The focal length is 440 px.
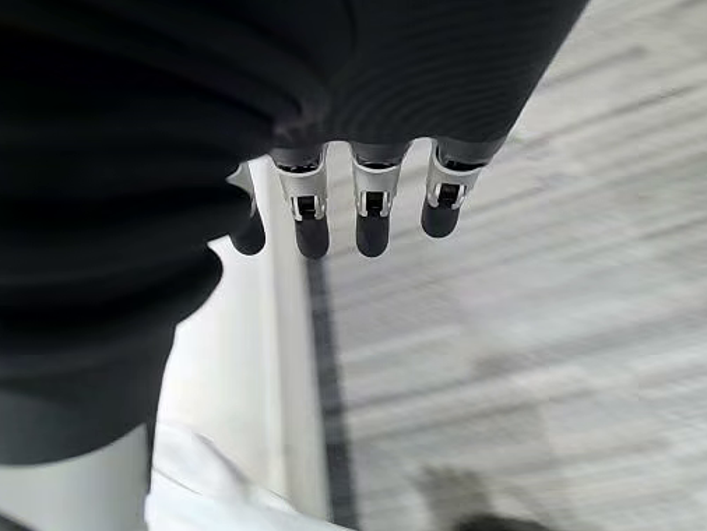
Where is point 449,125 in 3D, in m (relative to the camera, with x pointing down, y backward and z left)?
(-0.030, -0.096, -0.021)

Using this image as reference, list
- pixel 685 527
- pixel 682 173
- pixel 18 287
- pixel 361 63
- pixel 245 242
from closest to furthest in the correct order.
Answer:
pixel 18 287 → pixel 361 63 → pixel 245 242 → pixel 685 527 → pixel 682 173

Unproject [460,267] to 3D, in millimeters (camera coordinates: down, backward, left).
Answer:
(3, -662, -160)

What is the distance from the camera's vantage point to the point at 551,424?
1.833 feet

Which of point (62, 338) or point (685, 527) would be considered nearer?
point (62, 338)

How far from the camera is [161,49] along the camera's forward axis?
0.161 ft

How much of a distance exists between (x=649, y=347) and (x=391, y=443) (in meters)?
0.351

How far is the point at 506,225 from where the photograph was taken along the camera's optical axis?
655mm

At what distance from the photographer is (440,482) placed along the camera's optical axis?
583mm

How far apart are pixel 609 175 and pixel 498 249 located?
18.3 centimetres

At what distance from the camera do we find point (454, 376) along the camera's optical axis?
2.023ft

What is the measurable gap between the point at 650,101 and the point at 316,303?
579 millimetres

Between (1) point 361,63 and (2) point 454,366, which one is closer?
(1) point 361,63

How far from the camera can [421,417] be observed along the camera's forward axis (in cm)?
61.7

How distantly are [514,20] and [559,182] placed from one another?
647 mm

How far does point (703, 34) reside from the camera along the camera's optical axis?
639 millimetres

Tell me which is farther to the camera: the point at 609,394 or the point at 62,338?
the point at 609,394

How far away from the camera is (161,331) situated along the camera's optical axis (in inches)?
2.53

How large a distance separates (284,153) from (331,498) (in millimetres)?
626

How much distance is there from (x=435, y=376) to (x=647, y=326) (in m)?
0.273

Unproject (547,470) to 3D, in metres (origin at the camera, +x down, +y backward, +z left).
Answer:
(0.251, -0.546, -0.237)

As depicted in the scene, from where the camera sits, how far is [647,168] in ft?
2.010

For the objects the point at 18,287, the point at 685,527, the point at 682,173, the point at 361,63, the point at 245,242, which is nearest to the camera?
the point at 18,287
